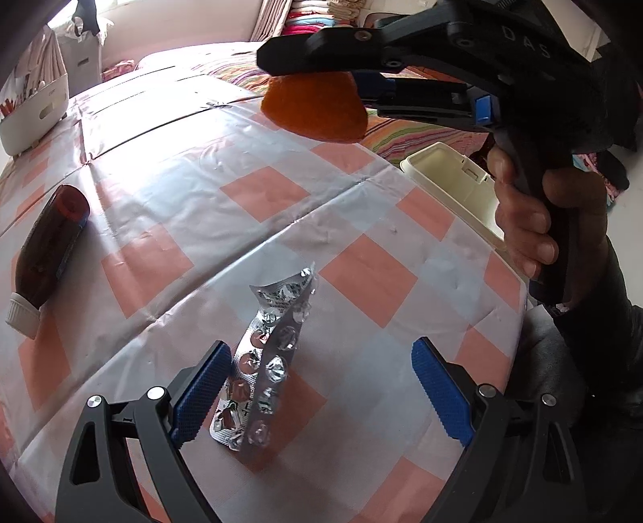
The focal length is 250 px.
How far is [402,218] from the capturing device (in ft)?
0.71

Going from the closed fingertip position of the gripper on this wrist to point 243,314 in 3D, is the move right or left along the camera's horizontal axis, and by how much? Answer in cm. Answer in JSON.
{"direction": "left", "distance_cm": 4.4}

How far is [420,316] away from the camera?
0.533 ft

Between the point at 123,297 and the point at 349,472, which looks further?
the point at 123,297

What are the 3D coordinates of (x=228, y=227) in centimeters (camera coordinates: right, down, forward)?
(-6.6, -3.3, 16.6)

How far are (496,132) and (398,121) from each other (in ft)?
1.22

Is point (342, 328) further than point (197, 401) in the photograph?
Yes

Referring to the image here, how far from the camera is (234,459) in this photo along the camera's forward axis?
0.09m

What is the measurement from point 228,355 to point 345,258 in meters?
0.10

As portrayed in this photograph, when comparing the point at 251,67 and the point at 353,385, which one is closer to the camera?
the point at 353,385

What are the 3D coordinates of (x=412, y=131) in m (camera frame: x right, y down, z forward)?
(0.197, -0.306, 0.445)

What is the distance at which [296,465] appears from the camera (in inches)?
3.78

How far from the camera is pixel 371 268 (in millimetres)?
176

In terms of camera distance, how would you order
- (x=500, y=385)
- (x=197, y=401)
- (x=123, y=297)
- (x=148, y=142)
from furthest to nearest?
(x=148, y=142), (x=500, y=385), (x=123, y=297), (x=197, y=401)

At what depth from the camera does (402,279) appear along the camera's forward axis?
177 mm

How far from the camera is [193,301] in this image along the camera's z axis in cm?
13.1

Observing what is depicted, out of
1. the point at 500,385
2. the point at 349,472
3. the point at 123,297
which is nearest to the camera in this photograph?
the point at 349,472

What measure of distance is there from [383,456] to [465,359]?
0.302 feet

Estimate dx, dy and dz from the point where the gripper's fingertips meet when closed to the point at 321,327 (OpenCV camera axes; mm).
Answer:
(0, -3, 12)

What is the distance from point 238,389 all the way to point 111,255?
0.14m

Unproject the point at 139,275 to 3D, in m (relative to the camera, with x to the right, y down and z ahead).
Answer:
(-0.119, 0.001, 0.129)

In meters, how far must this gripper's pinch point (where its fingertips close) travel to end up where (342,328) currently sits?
0.02

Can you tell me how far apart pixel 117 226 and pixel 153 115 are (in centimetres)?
24.3

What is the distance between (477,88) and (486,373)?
0.19 m

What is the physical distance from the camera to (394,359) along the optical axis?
14.1cm

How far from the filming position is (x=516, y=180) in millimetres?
93

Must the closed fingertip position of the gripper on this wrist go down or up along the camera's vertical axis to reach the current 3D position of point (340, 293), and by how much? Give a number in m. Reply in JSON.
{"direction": "up", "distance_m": 0.022}
